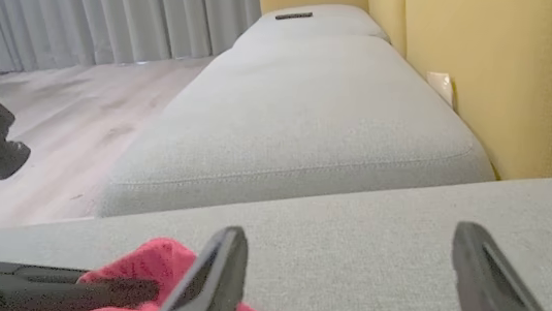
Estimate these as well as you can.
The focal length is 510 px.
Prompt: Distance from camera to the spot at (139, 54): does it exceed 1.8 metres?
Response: Yes

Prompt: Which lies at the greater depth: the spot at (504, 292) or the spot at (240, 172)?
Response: The more distant is the spot at (240, 172).

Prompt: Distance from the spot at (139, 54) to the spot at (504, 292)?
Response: Around 4.159 metres, point to point.

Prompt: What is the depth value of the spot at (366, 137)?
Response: About 0.708 metres.

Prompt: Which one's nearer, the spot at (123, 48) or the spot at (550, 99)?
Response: That would be the spot at (550, 99).

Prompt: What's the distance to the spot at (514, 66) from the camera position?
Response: 0.651 metres, roughly.

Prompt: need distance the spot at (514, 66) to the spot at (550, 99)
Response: Straight line: 0.086 metres.

